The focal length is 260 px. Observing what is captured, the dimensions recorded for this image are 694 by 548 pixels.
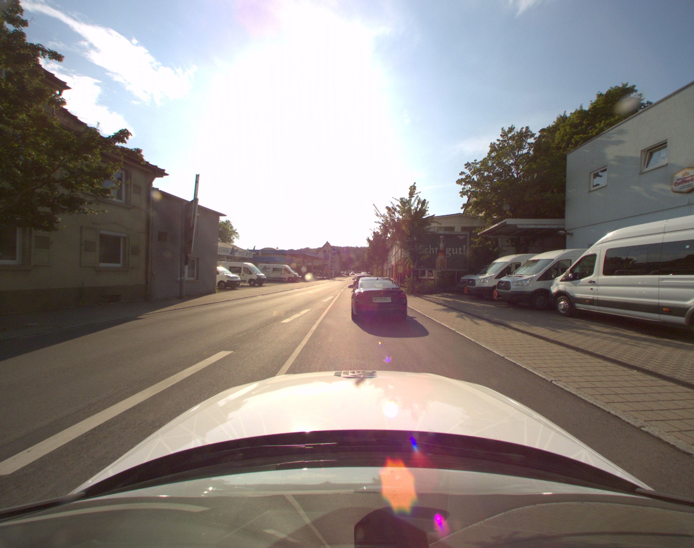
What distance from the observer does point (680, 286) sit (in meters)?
5.51

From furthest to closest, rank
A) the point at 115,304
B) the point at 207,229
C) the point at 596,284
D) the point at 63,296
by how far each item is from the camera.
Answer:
the point at 207,229 → the point at 115,304 → the point at 63,296 → the point at 596,284

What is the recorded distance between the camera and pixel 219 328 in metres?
7.22

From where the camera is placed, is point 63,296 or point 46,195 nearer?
point 46,195

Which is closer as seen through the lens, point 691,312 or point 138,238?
point 691,312

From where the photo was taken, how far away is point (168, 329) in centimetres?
709

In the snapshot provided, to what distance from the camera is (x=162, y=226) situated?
1378 centimetres

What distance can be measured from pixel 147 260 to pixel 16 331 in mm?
6830

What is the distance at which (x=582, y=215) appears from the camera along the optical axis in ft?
46.2

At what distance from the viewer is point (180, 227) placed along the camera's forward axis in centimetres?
1502

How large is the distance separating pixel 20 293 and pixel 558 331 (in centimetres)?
1624

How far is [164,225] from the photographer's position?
1397 cm

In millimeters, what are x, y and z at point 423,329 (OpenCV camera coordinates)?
(1932, 1499, 6949)

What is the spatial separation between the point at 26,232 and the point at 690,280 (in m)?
18.3

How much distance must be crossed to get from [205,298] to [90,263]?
17.4ft

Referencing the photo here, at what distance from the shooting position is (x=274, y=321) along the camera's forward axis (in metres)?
8.26

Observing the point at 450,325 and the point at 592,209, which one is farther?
the point at 592,209

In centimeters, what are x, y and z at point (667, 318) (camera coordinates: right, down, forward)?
(702, 101, 578)

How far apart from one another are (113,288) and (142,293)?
1.35m

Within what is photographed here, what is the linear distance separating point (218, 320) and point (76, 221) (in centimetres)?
752

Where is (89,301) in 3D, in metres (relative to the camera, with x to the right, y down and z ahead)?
(-10.67, 1.17, 10.57)

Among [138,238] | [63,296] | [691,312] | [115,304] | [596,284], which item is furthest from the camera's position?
[138,238]

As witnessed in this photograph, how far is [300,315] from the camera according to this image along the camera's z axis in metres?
9.37
